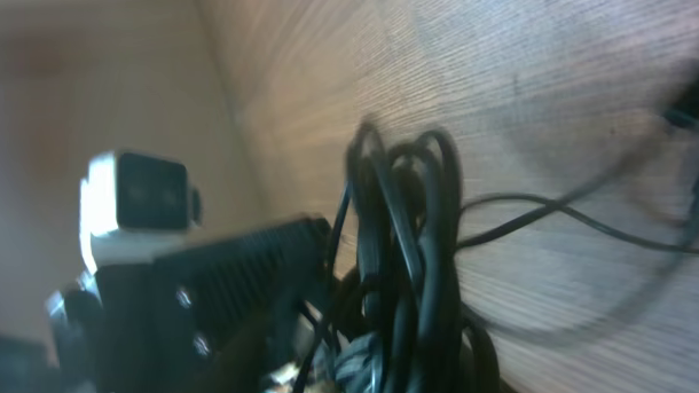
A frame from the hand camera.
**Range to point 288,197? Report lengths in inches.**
Around 25.9 inches.

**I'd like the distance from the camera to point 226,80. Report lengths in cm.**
I'd say 77.4 centimeters.

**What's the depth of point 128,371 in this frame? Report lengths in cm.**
About 14.0 centimeters.

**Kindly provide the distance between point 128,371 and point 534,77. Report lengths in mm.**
roughly 227 millimeters

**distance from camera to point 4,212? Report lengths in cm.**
Estimated at 65.8 centimeters.

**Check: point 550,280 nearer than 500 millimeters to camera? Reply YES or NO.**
YES

